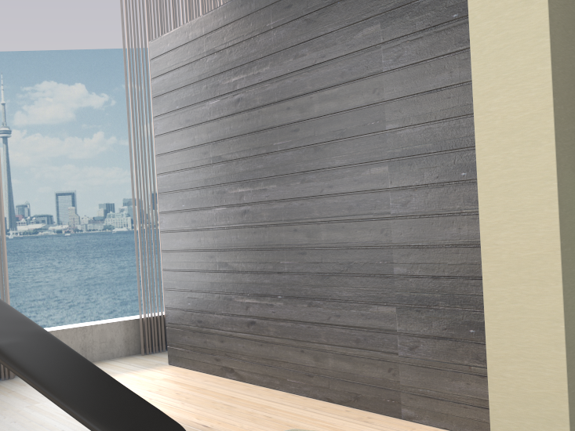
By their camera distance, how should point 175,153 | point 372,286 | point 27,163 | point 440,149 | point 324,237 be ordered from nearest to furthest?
1. point 440,149
2. point 372,286
3. point 324,237
4. point 175,153
5. point 27,163

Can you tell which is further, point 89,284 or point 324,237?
point 89,284

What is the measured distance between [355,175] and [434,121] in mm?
482

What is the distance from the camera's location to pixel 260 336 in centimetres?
379

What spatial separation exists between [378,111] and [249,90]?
0.95 meters

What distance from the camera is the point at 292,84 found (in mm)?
3517

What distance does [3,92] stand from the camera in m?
32.1

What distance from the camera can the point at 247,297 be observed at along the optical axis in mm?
3867

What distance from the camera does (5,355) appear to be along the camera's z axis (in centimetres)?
249

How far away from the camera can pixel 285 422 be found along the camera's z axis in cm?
308

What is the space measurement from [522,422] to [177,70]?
129 inches

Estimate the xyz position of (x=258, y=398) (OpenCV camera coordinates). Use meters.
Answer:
(-0.15, 0.94, 3.54)

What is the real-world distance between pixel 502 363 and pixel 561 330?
175mm

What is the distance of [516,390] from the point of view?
1637mm

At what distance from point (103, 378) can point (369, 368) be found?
1213mm

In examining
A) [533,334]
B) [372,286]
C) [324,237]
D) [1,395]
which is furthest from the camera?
[1,395]

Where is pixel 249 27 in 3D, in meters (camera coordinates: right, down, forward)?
(-0.20, -1.01, 3.76)

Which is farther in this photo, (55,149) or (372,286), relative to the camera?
(55,149)

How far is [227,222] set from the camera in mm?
3981

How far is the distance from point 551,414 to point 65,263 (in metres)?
32.8

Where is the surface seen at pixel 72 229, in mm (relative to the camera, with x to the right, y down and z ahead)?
(-10206, 647, 32524)

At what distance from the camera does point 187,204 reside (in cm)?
430

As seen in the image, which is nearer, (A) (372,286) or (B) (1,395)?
(A) (372,286)
